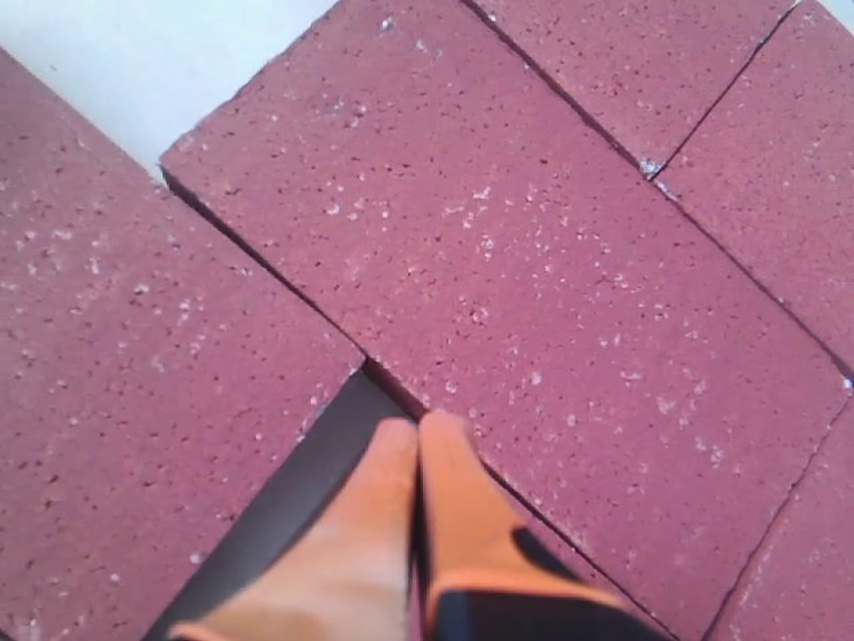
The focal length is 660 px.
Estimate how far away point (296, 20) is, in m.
0.28
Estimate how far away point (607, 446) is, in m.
0.23
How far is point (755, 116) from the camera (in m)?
0.26
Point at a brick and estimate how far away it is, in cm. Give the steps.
Pixel: (494, 254)
Edges: (279, 57), (775, 508)
Size in pixels = √((775 - 279)² + (508 - 57)²) = 670 px
True size ≈ 23.3 cm
Distance from the camera = focal length × true size / size in pixels = 660 × 23.3 / 670 = 23.0 cm
